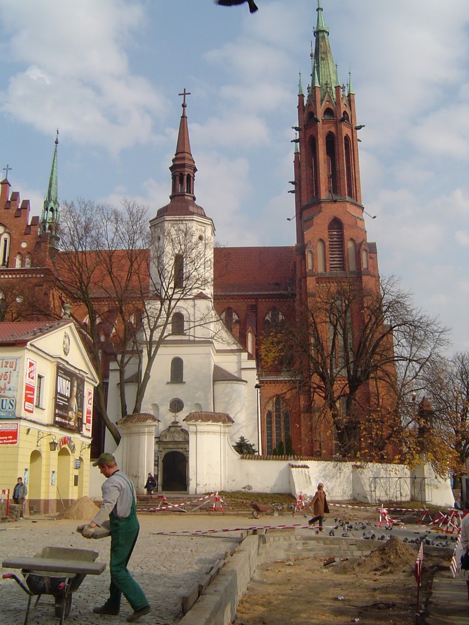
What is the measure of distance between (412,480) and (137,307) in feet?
57.4

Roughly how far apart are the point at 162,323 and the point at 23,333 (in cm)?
1493

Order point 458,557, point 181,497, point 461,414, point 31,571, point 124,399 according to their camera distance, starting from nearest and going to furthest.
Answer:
point 31,571 → point 458,557 → point 181,497 → point 124,399 → point 461,414

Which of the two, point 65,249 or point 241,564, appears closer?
point 241,564

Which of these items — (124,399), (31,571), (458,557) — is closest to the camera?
(31,571)

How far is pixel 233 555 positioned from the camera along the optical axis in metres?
10.8

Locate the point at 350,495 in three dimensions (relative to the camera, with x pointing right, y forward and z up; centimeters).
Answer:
(570, 3306, -900)

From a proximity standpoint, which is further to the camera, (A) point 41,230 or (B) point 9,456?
(A) point 41,230

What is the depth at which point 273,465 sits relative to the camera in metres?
32.6

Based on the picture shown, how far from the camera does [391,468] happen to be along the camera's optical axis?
109ft

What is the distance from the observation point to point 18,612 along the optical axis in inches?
261

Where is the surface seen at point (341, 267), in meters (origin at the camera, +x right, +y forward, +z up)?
(7.77, 48.78, 3.30)

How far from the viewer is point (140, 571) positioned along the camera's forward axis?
31.6 ft

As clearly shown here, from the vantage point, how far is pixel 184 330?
40.0 metres

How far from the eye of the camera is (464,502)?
65.4 ft

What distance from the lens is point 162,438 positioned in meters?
36.4

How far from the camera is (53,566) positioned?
6.20 m

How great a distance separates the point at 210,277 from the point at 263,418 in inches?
429

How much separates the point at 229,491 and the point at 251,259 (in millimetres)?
27824

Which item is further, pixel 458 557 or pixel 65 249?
pixel 65 249

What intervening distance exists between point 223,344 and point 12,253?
15525mm

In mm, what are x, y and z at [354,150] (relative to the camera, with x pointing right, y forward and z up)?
(9497, 53312, 12859)

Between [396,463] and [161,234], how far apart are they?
19.8 metres
